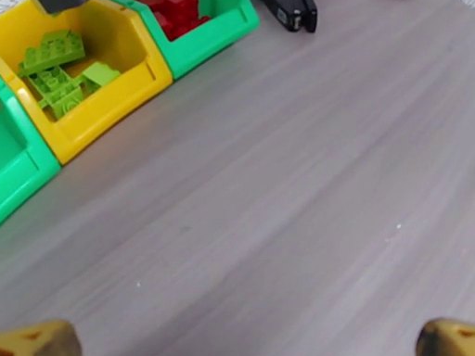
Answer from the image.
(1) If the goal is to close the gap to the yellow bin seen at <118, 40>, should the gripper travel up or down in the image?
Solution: Up.
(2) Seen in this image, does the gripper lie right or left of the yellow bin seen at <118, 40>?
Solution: Right.
